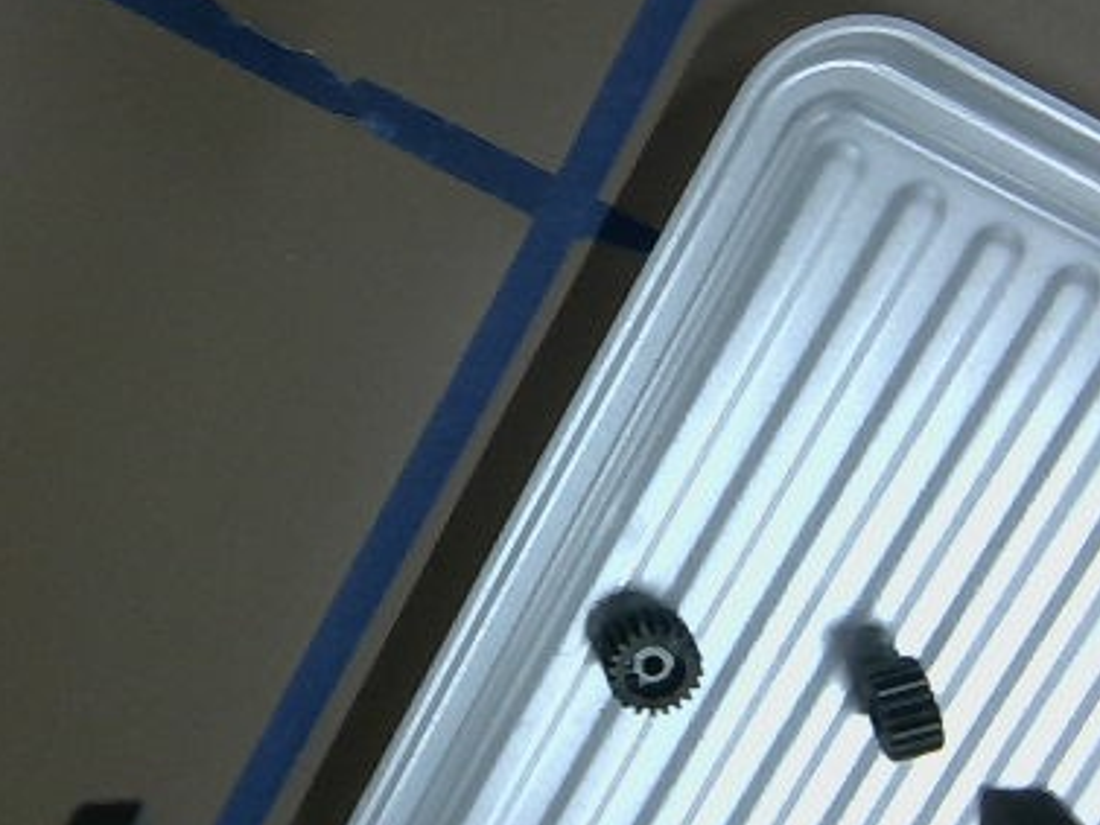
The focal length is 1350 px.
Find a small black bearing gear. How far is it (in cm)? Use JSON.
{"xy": [646, 651], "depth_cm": 29.5}
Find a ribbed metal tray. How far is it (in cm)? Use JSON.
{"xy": [958, 374], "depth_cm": 29.5}
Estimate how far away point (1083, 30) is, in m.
0.282
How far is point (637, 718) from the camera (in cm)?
30.7
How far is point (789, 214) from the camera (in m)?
0.286
